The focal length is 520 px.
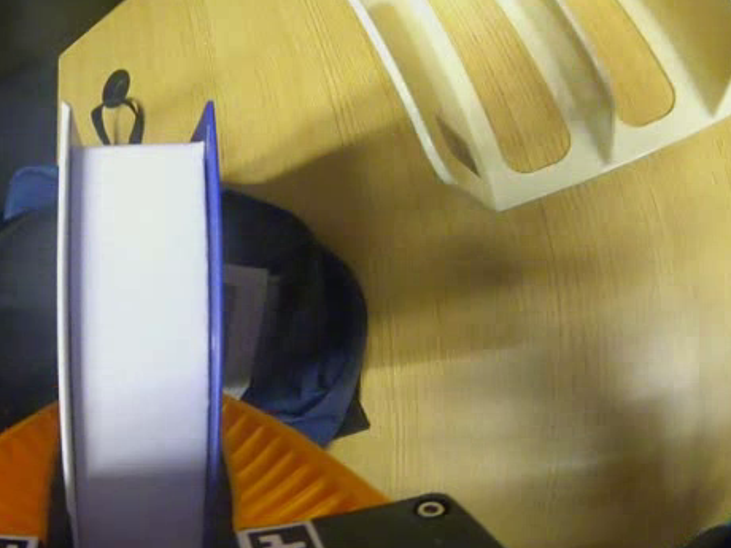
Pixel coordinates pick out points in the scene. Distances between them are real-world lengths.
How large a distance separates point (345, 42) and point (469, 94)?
5.20 inches

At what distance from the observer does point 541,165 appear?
34.8cm

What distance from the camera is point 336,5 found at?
0.41 metres

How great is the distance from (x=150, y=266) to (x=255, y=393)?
27.8 cm

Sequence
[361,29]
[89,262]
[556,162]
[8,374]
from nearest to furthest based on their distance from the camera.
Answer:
1. [89,262]
2. [8,374]
3. [556,162]
4. [361,29]

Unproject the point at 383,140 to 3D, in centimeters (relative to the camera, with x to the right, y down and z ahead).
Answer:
(1.9, -11.7, 40.1)

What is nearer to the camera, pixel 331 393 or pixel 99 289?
pixel 99 289

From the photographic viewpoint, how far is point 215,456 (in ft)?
0.34

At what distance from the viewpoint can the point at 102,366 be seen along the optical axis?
9.6cm

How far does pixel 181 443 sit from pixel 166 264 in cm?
4.7

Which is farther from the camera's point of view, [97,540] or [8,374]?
[8,374]

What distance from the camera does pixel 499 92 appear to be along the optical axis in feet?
1.17

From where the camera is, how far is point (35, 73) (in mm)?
595

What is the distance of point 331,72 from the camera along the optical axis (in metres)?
0.42

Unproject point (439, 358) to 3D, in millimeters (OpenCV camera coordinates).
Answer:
(59, 70, 378)

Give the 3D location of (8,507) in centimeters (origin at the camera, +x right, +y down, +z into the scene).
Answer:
(-5.9, 5.7, 7.2)

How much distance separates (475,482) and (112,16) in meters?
0.75

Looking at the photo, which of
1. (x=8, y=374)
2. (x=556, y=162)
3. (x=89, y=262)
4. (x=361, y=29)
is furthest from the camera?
(x=361, y=29)

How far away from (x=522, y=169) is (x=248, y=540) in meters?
0.33

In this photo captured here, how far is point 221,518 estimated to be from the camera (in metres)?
0.09

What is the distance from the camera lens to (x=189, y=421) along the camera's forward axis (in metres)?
0.10

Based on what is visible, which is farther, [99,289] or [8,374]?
[8,374]

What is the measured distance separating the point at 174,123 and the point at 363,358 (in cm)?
35.0
